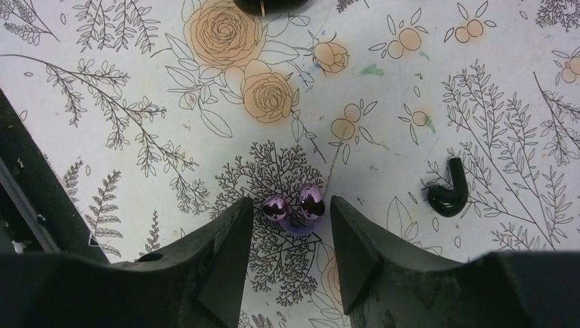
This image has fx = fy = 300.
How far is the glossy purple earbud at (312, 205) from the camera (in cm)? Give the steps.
True size ≈ 1.8 cm
Edge pixels: (308, 183), (315, 219)
Size in the image = sqrt((315 - 308)^2 + (219 - 183)^2) = 37 px
Depth = focal length * true size / size in the image = 300 * 1.8 / 37 = 14.6 cm
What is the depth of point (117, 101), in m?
0.153
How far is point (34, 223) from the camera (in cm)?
15.3
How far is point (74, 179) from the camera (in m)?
0.151
